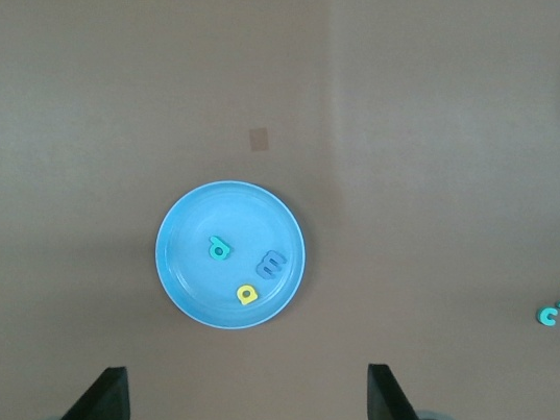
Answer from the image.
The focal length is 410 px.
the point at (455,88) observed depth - 0.530 m
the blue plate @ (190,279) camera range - 0.549 m
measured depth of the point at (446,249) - 0.546 m
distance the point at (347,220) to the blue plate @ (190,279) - 0.229 m
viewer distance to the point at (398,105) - 0.533 m
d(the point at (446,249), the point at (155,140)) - 0.419 m
